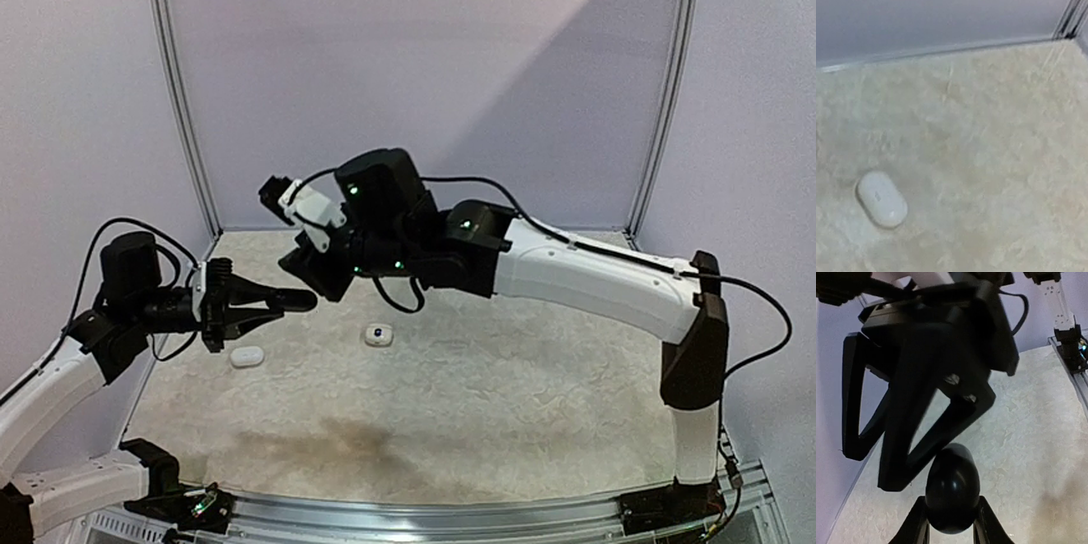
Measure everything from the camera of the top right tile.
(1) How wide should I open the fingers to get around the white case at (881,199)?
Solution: approximately 4.2 centimetres
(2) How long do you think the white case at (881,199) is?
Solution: approximately 6.5 centimetres
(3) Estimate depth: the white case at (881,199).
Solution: approximately 41.1 centimetres
